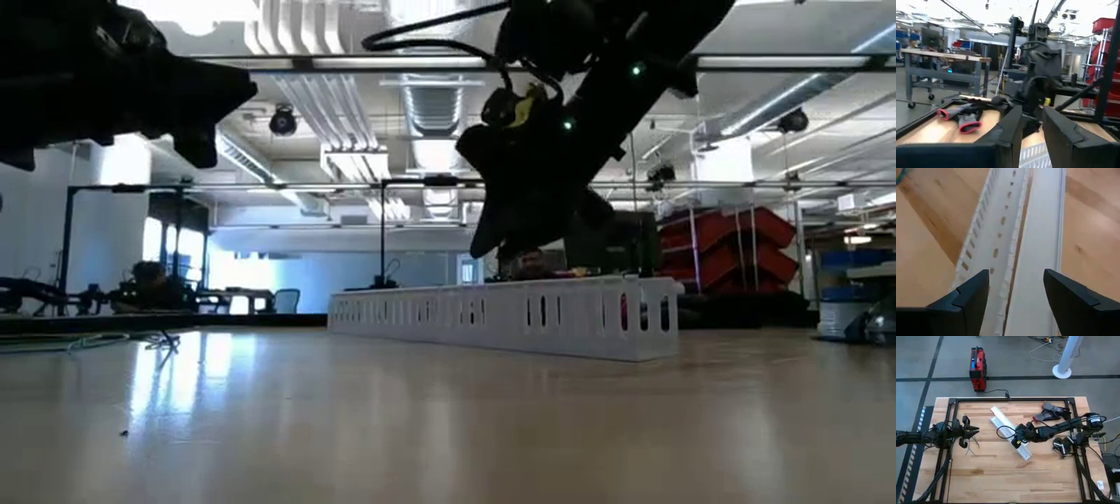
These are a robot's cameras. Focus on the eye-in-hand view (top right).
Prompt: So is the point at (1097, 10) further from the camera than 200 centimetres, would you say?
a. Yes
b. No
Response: a. Yes

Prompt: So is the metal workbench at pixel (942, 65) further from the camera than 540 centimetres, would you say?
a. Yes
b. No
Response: b. No

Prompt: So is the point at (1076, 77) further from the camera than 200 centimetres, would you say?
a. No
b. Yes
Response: a. No

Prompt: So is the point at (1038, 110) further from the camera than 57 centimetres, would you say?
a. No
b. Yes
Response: a. No

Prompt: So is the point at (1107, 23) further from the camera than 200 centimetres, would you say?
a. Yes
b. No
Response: a. Yes

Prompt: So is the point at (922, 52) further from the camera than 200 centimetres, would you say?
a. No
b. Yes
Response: b. Yes

